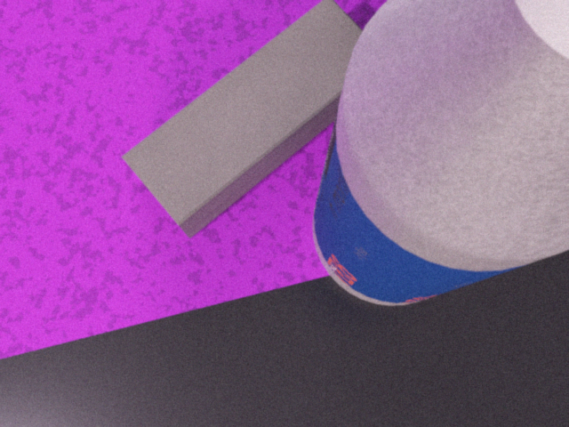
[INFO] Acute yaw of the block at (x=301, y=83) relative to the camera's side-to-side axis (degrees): 40 degrees
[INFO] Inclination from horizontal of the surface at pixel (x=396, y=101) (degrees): 63 degrees
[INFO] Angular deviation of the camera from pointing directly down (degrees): 12 degrees
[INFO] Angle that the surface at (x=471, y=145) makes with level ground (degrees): 63 degrees
